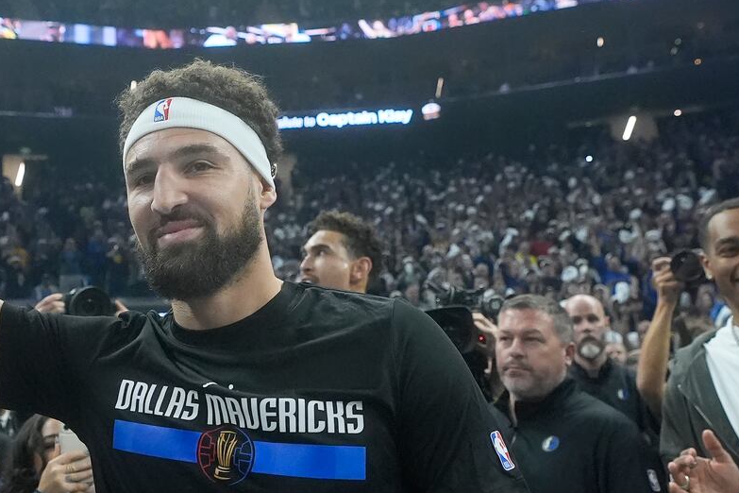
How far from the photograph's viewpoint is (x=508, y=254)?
17835 millimetres

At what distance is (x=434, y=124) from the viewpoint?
26.5 meters

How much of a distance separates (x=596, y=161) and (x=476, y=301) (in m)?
20.9

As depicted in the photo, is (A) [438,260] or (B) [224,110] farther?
(A) [438,260]

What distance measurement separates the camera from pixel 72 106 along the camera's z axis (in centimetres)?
2491

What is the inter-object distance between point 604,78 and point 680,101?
2.19 m

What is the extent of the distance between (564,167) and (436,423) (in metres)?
22.8

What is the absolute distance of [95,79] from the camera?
2624 centimetres

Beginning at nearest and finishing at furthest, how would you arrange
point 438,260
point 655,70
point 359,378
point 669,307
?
point 359,378
point 669,307
point 438,260
point 655,70

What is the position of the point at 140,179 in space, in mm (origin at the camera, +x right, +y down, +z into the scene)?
(-431, -124, 1556)

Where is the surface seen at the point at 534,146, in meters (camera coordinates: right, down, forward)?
(4.62, -2.78, 25.34)

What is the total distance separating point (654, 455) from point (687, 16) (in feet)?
78.2

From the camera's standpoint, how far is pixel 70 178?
25.1 metres

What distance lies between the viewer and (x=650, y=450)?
3.13 metres

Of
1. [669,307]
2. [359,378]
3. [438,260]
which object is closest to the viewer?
[359,378]

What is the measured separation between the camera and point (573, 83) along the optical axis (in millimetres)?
24471

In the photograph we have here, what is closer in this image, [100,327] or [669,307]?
[100,327]

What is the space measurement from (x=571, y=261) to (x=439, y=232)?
522 cm

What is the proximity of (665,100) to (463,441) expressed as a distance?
81.4ft

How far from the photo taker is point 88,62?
1030 inches

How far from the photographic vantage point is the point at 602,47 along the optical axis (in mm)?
25551

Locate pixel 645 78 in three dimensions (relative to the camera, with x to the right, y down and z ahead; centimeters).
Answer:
(719, -437, 2399)

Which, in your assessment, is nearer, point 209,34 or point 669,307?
point 669,307
